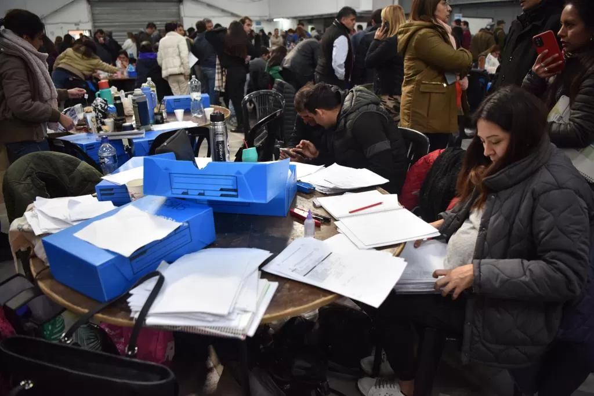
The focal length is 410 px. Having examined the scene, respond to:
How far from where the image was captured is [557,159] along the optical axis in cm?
131

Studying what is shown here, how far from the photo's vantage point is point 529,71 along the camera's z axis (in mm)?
2283

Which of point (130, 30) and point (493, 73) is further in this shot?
point (130, 30)

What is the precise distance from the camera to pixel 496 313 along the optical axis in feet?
4.34

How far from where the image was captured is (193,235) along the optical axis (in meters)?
1.32

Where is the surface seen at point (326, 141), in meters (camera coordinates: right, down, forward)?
(0.19, -0.35, 2.55)

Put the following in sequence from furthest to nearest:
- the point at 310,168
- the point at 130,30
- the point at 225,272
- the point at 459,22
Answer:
the point at 130,30, the point at 459,22, the point at 310,168, the point at 225,272

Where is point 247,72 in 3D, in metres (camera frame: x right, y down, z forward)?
(-0.72, -1.85, 6.02)

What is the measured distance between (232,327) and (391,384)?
1026mm

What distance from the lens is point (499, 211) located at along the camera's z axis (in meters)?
1.34

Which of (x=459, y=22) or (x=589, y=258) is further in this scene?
(x=459, y=22)

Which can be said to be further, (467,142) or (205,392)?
(467,142)

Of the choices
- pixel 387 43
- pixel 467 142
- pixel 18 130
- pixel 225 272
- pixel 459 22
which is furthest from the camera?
pixel 459 22

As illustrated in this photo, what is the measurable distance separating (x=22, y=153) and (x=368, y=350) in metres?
2.62

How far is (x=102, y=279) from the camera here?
1.07 metres

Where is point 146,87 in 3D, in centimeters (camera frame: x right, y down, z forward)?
(-133, -98, 362)

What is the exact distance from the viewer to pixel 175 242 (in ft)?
4.16

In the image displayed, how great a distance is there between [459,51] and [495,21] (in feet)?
26.9

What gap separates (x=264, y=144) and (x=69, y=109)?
188cm

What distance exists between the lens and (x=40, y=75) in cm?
273

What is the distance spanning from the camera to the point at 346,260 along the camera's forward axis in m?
1.30

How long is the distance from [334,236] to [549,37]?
5.19 ft

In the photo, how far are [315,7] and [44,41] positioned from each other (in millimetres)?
9301
